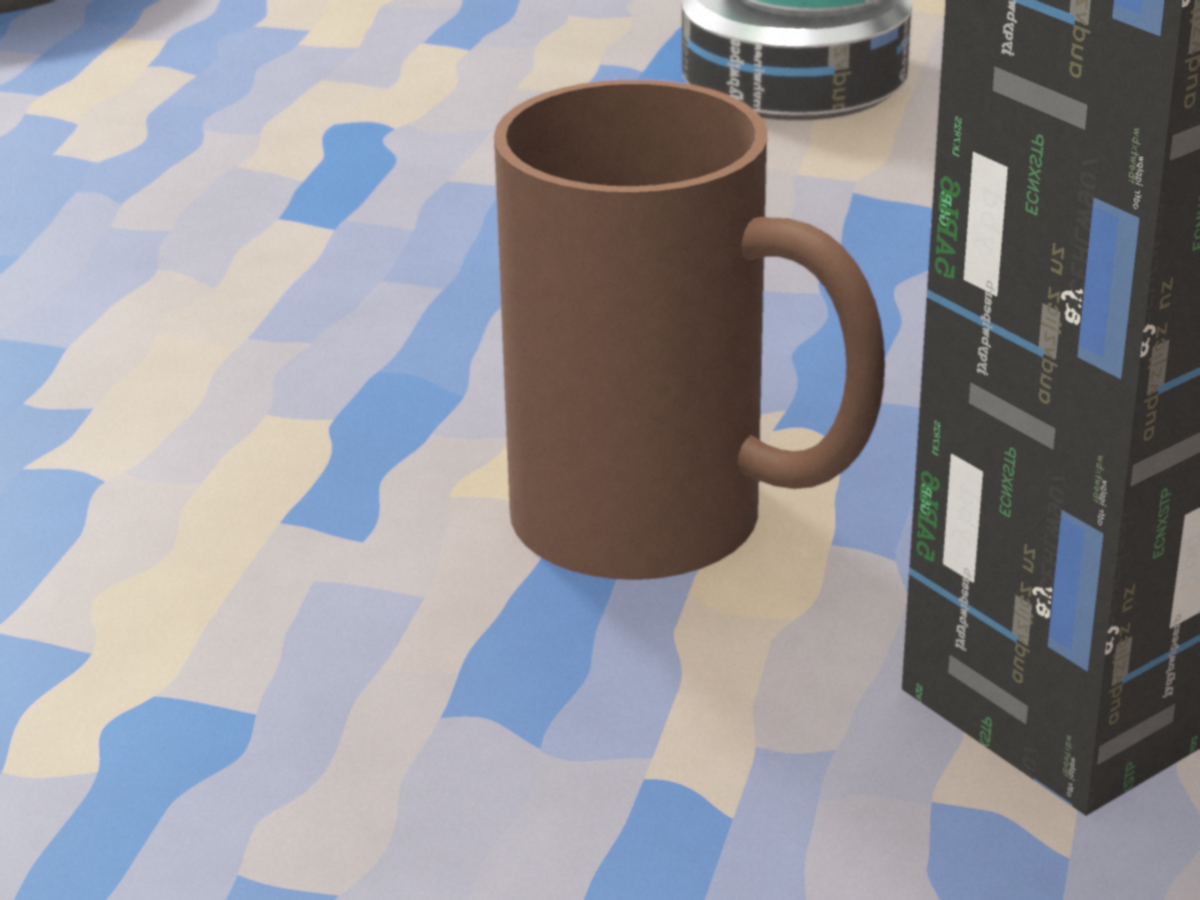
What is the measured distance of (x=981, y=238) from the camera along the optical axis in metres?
0.502

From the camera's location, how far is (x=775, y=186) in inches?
32.37

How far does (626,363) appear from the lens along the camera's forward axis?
0.587m

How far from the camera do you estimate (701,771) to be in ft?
1.819

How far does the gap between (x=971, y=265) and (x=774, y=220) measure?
85mm

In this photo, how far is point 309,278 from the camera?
0.769m

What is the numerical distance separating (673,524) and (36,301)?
0.832 ft

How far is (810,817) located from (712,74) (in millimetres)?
397

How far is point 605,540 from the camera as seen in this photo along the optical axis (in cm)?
61.6

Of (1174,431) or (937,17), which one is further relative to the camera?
(937,17)

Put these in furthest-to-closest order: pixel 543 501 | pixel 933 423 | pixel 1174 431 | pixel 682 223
pixel 543 501
pixel 682 223
pixel 933 423
pixel 1174 431

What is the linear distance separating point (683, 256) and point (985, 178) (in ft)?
0.329

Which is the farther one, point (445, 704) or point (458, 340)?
point (458, 340)

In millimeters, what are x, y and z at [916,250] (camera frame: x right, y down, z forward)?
(103, -65, 779)

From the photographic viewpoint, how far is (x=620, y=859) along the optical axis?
1.736 ft

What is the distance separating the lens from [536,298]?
589mm

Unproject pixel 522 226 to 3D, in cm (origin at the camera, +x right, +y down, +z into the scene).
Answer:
(-1.9, -5.4, 58.2)
